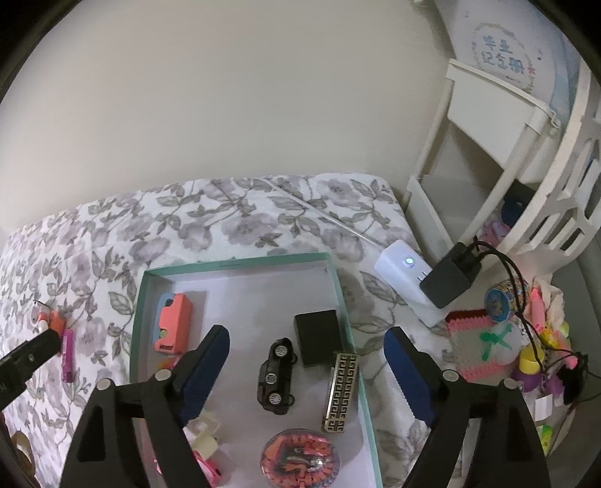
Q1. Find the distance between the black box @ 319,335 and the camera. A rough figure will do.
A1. ~21 cm

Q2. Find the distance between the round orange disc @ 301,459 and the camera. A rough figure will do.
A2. ~15 cm

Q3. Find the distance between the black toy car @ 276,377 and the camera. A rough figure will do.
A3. ~18 cm

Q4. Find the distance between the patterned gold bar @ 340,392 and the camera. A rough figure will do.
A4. ~18 cm

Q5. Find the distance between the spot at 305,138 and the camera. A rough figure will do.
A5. ~37 cm

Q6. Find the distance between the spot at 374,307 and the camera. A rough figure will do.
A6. ~27 cm

